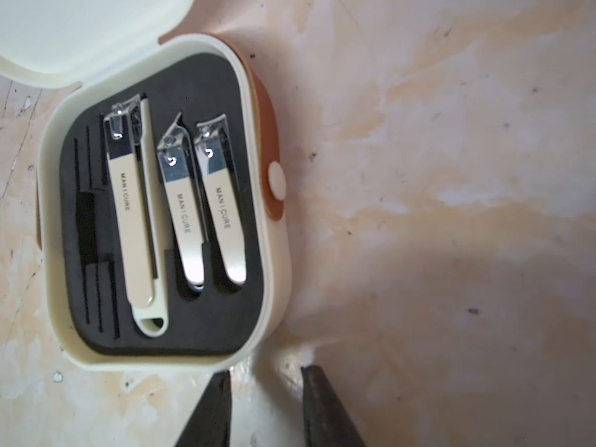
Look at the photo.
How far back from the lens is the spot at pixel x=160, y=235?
The spot at pixel x=160, y=235 sits about 106 mm away.
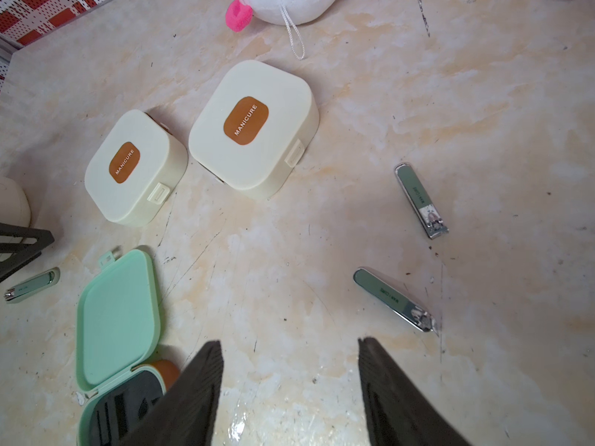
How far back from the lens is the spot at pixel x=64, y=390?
The spot at pixel x=64, y=390 sits about 261 mm away.
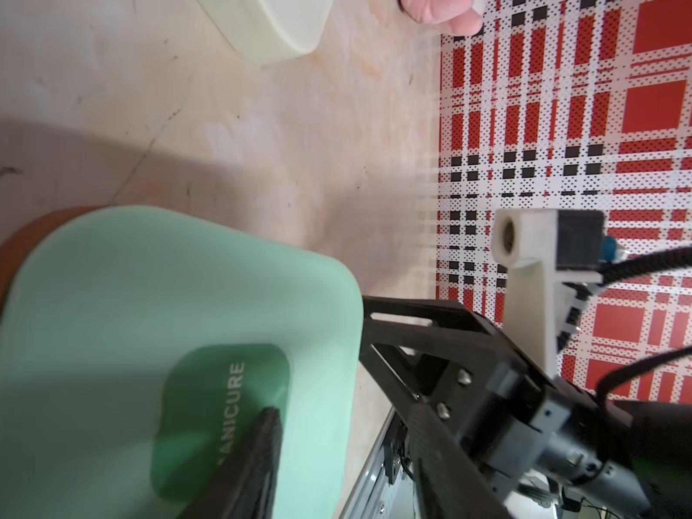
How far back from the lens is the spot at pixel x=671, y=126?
The spot at pixel x=671, y=126 sits about 472 mm away.
